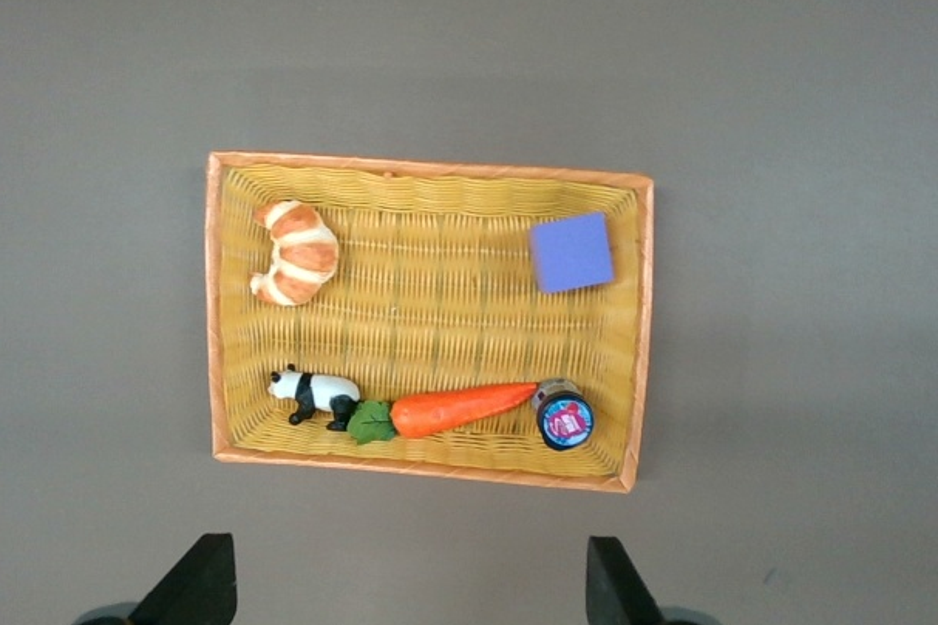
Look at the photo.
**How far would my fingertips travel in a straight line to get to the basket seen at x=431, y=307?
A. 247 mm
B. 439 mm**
B

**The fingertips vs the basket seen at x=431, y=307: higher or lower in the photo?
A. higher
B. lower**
B

